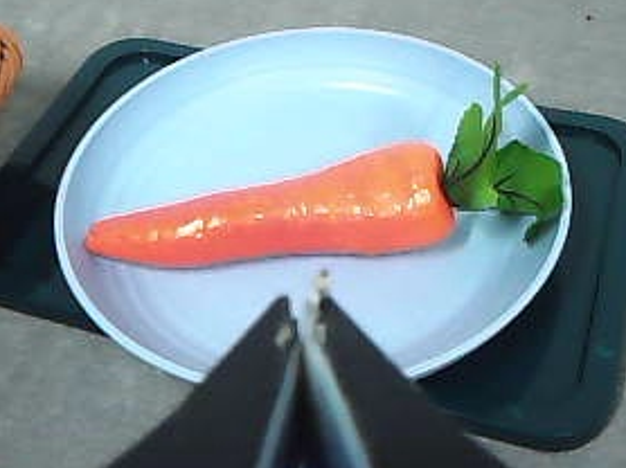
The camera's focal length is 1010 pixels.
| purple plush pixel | purple plush not found |
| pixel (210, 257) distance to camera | 15.2 inches |
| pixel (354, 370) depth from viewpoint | 4.3 inches |
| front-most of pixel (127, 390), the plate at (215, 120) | pixel (127, 390) |
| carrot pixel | (273, 214) |
